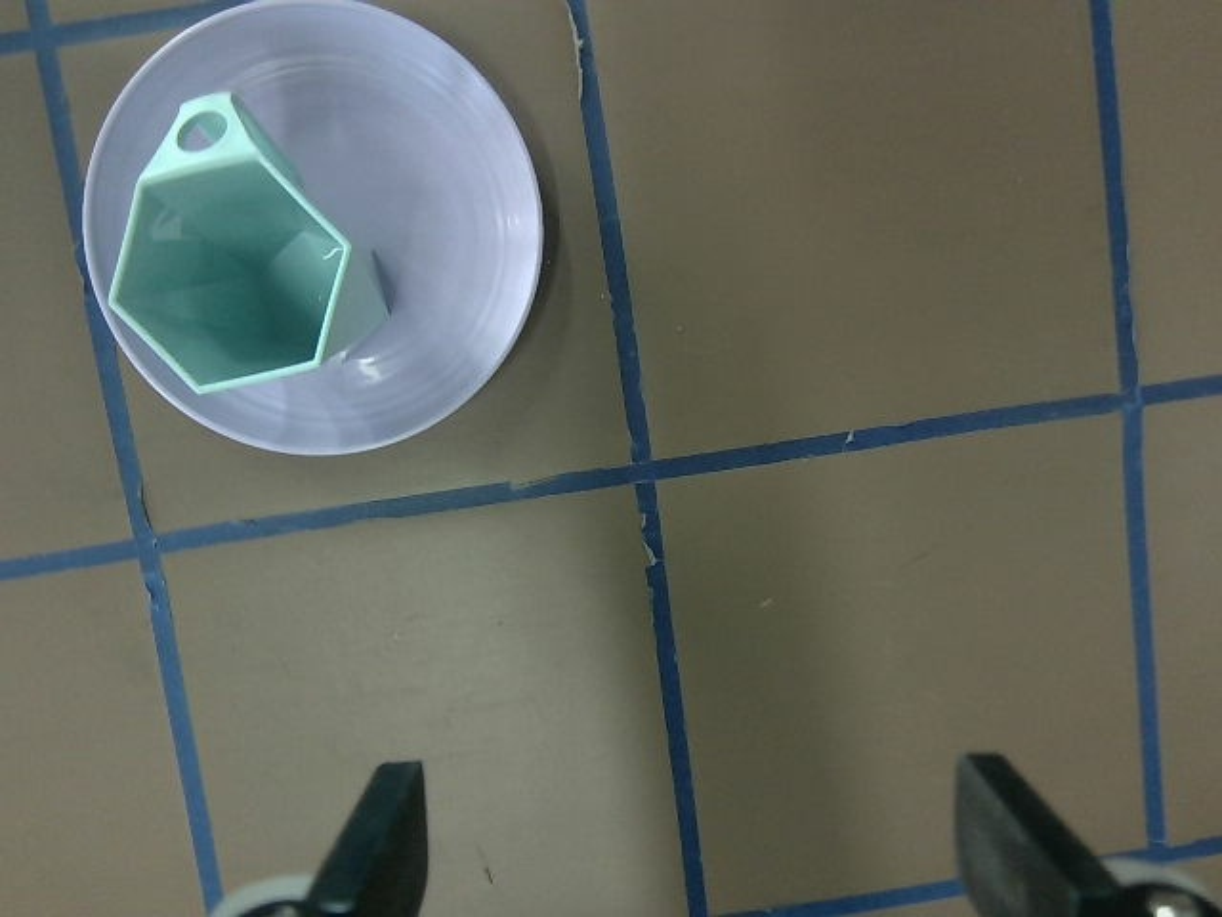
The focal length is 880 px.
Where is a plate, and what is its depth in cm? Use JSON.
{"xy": [405, 148], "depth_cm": 42.2}
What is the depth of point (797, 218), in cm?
43.3
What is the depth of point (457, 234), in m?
0.426
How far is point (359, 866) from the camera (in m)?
0.115
